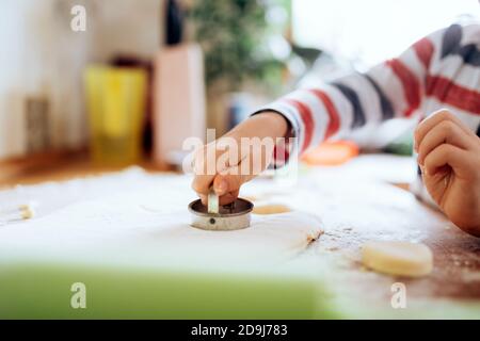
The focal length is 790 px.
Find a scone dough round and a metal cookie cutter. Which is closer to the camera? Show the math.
Scone dough round: pixel (398, 258), depth ≈ 61.8 cm
Metal cookie cutter: pixel (221, 214), depth ≈ 69.2 cm
Depths: 61.8 < 69.2
Closer to the camera: scone dough round
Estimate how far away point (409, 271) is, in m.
0.618
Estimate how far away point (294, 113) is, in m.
0.820
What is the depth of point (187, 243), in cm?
65.6
